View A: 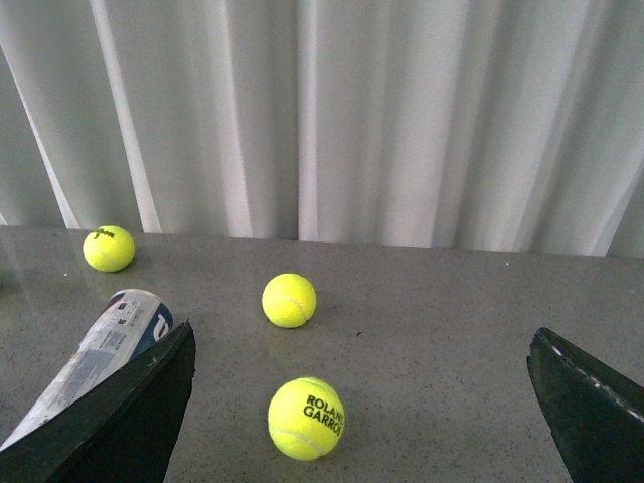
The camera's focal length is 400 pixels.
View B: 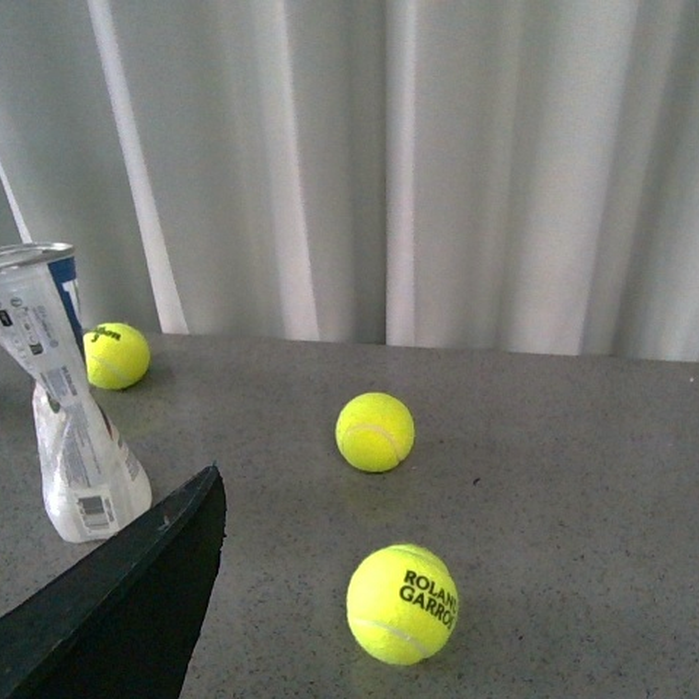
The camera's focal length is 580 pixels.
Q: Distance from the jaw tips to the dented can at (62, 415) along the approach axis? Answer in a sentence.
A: To be level with the dented can at (62, 415), the gripper must still advance 21.4 centimetres.
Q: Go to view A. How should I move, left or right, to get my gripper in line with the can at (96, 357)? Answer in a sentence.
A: To bring the tool in line with the can at (96, 357), nudge it left.
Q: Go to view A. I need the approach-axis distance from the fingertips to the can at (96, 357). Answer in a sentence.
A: The fingertips would draw level with the can at (96, 357) after a forward move of 17.1 centimetres.
